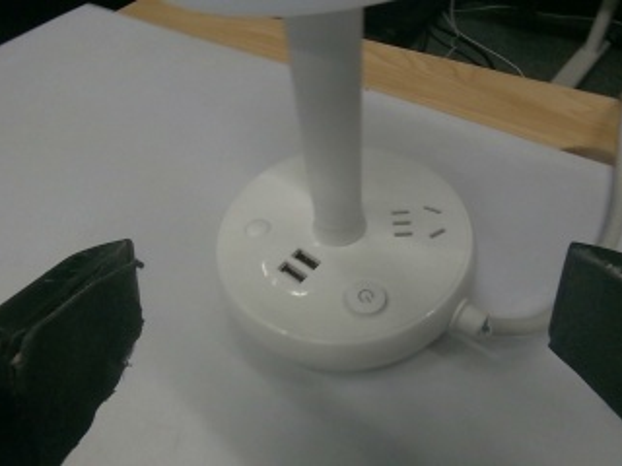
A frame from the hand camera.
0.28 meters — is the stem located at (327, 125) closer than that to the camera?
Yes

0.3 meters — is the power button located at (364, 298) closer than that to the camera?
Yes

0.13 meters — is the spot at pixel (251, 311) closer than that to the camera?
No

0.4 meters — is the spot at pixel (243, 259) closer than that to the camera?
Yes

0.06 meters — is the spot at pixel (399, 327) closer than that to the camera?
No

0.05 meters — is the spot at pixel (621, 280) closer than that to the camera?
No

